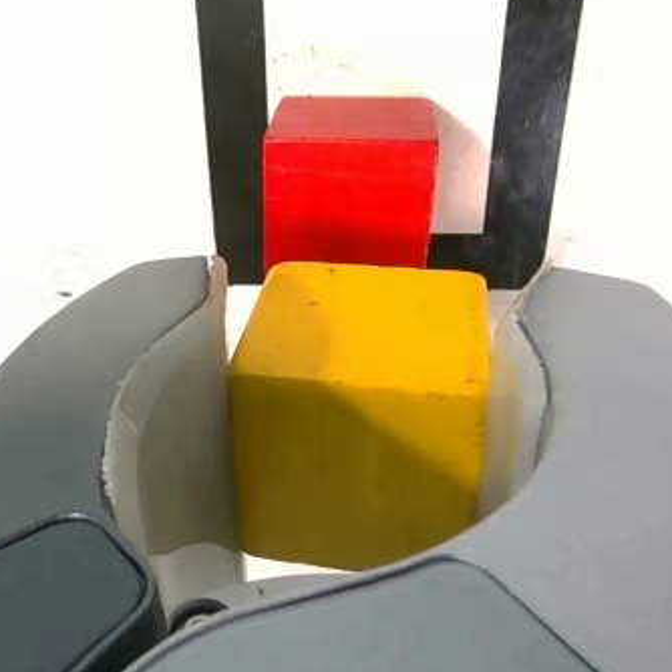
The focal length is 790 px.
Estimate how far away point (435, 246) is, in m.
0.232
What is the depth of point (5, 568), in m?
0.072
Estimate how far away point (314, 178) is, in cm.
18.4
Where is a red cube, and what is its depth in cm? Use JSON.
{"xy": [351, 163], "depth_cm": 18.1}
